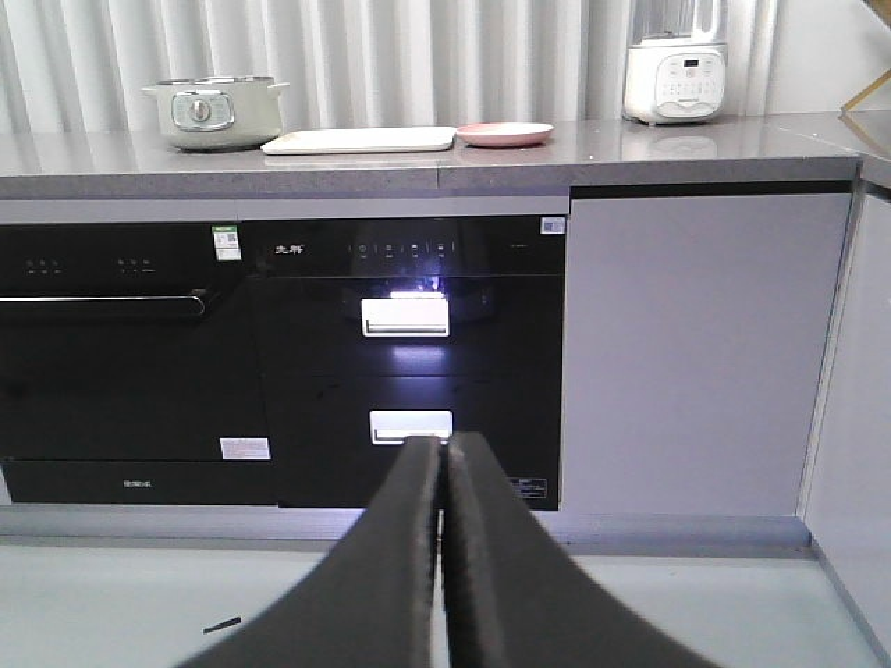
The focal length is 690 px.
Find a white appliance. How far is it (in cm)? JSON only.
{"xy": [675, 70], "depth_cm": 146.9}
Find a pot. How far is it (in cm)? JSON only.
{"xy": [212, 112], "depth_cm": 134.1}
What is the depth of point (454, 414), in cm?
135.7
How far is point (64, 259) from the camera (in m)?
1.280
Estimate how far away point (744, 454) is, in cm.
134.1
